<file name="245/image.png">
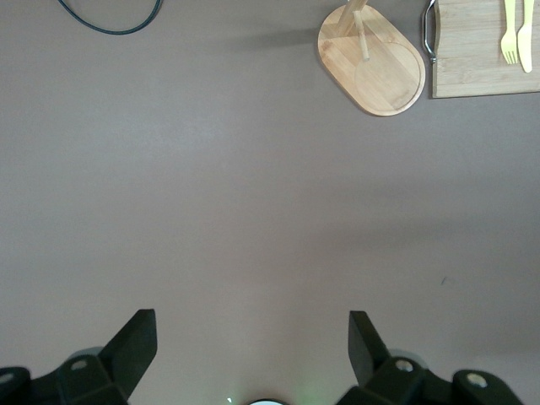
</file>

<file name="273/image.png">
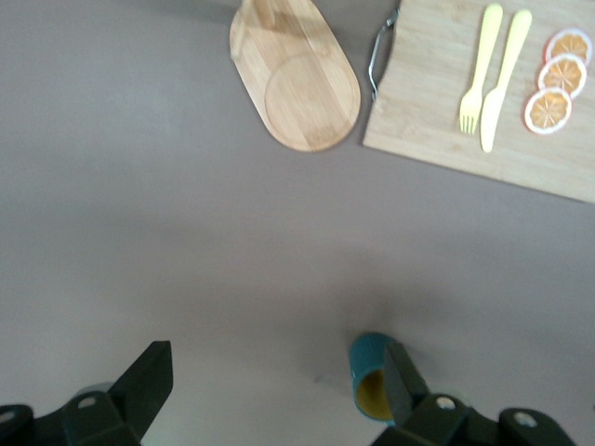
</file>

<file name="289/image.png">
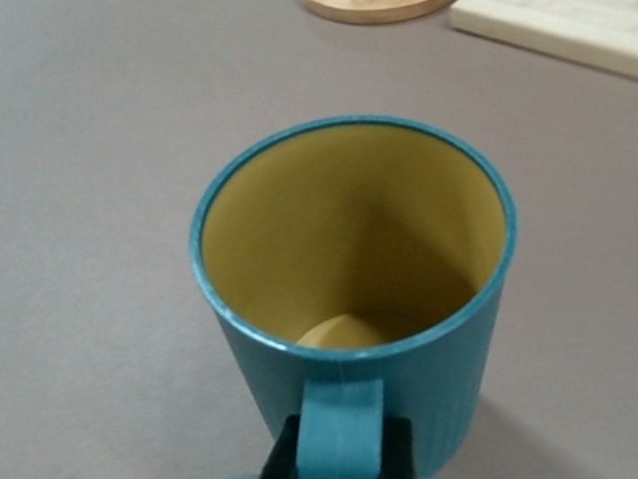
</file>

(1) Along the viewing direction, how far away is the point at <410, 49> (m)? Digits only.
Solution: 0.417
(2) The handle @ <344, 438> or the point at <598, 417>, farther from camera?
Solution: point at <598, 417>
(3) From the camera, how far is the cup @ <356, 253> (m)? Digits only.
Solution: 0.214
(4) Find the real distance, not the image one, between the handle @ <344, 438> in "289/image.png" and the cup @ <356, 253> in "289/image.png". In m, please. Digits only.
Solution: 0.091
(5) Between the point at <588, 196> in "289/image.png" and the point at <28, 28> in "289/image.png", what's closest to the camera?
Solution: point at <588, 196> in "289/image.png"
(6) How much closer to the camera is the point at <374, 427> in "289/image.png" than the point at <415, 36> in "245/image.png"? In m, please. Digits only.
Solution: 0.453
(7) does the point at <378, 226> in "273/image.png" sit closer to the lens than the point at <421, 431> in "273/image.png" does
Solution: no
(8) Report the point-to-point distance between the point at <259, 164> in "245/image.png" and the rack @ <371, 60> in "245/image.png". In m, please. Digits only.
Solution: 0.276
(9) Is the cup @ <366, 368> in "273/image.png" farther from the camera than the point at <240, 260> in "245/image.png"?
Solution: no
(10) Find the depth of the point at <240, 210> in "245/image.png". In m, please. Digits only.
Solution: 0.642
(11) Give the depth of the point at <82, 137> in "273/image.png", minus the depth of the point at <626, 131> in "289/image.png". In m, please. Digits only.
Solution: 0.186
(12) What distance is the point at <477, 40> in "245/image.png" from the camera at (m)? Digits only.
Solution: 0.571
